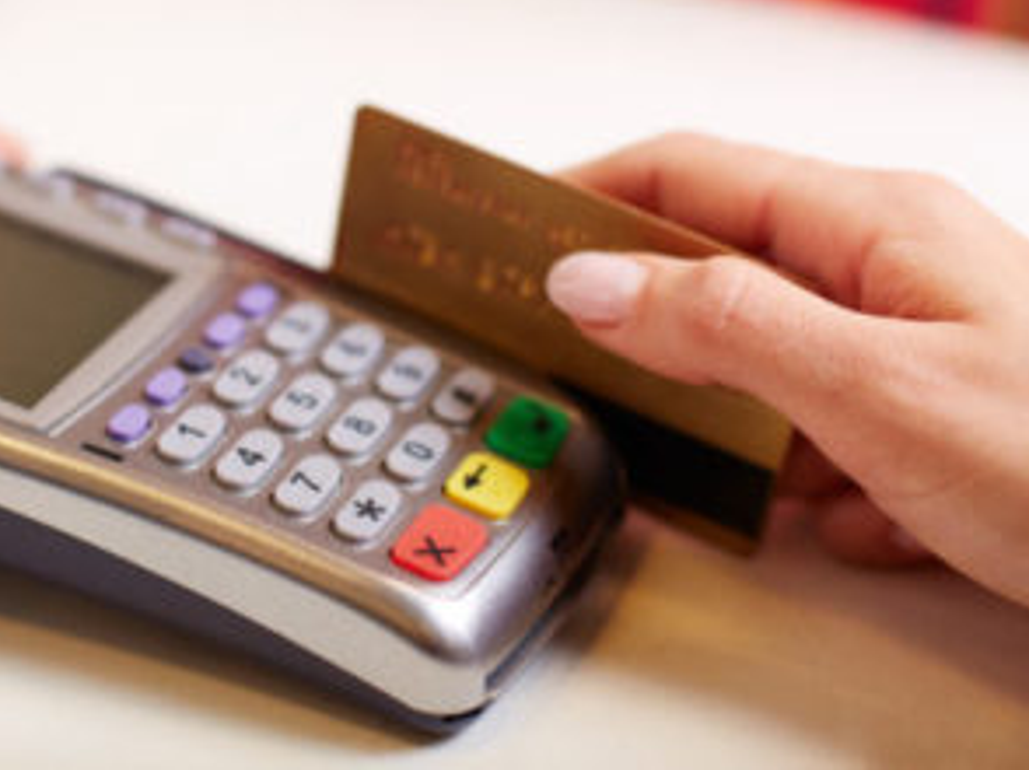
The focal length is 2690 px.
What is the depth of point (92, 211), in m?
0.456
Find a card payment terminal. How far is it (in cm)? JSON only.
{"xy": [169, 425], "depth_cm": 41.4}
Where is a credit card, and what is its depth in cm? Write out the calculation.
Pixel: (498, 302)
Endpoints: (355, 134), (768, 498)
Size in pixels = sqrt((768 - 355)**2 + (498 - 134)**2) = 551 px
Actual size ~ 8.9 cm
Depth = focal length * actual size / size in pixels = 2690 * 8.9 / 551 = 43.5 cm
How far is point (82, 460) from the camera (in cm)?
40.5
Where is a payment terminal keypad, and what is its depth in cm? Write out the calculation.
Pixel: (341, 432)
Endpoints: (124, 386), (537, 484)
Size in pixels = sqrt((537 - 124)**2 + (484 - 386)**2) = 424 px
Actual size ~ 6.6 cm
Depth = focal length * actual size / size in pixels = 2690 * 6.6 / 424 = 41.9 cm
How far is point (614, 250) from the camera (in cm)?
42.0
